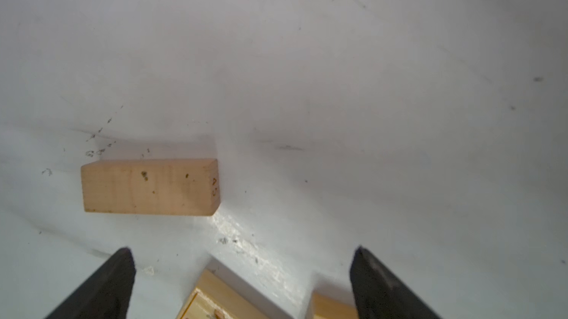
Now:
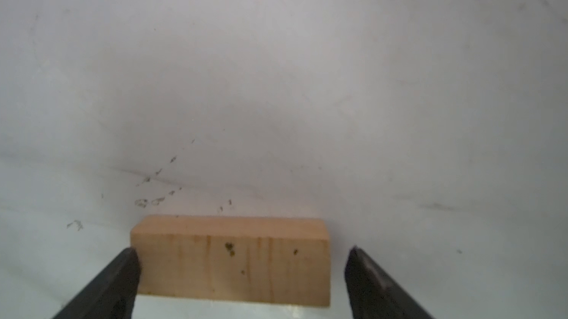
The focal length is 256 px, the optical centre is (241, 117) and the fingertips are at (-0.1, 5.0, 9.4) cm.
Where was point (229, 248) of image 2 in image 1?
[144, 175]
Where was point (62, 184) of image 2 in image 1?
[37, 142]
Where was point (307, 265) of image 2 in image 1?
[195, 185]
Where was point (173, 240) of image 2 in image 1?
[108, 171]
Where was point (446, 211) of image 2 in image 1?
[296, 150]
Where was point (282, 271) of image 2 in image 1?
[179, 190]
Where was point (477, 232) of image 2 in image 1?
[317, 165]
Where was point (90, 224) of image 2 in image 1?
[57, 170]
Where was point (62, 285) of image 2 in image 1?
[40, 216]
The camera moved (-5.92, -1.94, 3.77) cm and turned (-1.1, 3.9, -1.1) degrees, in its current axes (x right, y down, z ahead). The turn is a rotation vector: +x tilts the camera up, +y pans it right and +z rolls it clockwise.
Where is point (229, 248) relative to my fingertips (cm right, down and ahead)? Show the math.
Match in image 1: (144, 175)
Lens distortion: small
Corrected for the turn = (144, 175) rotated by (1.1, -3.9, 1.1) degrees = (123, 169)
Shift in x = 123 − 229 = -106 px
Pixels from centre = 123 − 241 = -118 px
Depth = (focal length × move right − pixels from centre × move ahead) ÷ shift = (256 × (-5.92) − (-118) × 3.77) ÷ (-106) = (-1515.52 − (-444.86)) ÷ (-106) = -1070.66 ÷ (-106) = 10.1 cm
Right of the camera ≈ -0.5 cm
Down from the camera ≈ 4.9 cm
Offset = (right, down, depth) − fingertips = (-0.5, 4.9, 10.1) − (-0.1, 5.0, 9.4) = (-0.4, -0.1, 0.7) cm
Between the fingers? maybe
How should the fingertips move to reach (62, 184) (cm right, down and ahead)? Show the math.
Match in image 1: (37, 142)
Lens distortion: small
Corrected for the turn = (37, 142) rotated by (1.1, -3.9, 1.1) degrees = (7, 134)
Shift in x = 7 − 62 = -55 px
Pixels from centre = 7 − 241 = -234 px
Depth = (focal length × move right − pixels from centre × move ahead) ÷ shift = (256 × (-5.92) − (-234) × 3.77) ÷ (-55) = (-1515.52 − (-882.18)) ÷ (-55) = -633.34 ÷ (-55) = 11.5 cm
Right of the camera ≈ -8.0 cm
Down from the camera ≈ 2.8 cm
Offset = (right, down, depth) − fingertips = (-8.0, 2.8, 11.5) − (-0.1, 5.0, 9.4) = (-7.9, -2.2, 2.1) cm
Between the fingers? no
